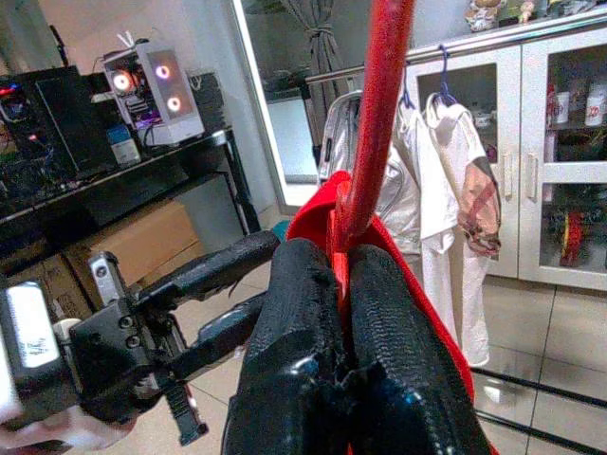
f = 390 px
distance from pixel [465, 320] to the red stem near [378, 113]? 0.876 m
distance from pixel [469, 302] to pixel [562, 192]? 0.615 m
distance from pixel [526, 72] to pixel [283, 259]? 1.230 m
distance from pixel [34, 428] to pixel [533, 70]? 1.261 m
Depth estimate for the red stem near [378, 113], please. 0.061 m
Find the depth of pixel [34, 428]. 0.157 m
